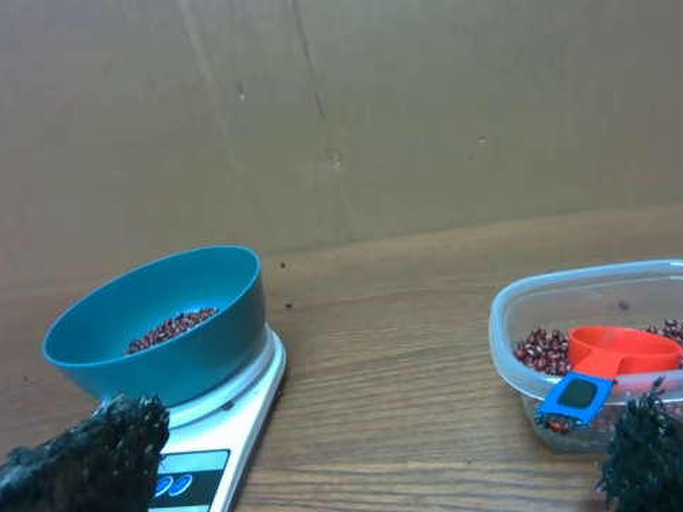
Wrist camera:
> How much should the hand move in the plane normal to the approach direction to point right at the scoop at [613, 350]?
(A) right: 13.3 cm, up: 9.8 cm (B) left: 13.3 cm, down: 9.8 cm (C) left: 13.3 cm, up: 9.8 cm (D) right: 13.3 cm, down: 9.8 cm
(D)
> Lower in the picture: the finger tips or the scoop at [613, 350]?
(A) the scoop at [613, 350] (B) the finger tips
(B)
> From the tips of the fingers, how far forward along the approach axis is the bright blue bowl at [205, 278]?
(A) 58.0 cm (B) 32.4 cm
(B)
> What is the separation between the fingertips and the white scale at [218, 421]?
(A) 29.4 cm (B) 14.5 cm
(A)
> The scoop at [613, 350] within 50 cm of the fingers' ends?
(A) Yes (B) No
(A)
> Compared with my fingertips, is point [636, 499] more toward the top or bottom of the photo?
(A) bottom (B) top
(A)
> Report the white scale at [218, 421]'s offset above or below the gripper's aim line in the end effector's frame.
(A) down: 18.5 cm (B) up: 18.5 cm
(A)
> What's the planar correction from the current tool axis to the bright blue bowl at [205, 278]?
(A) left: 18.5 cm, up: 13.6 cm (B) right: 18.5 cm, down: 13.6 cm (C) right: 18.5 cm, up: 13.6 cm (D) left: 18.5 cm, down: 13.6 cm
(D)
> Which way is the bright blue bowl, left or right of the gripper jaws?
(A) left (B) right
(A)
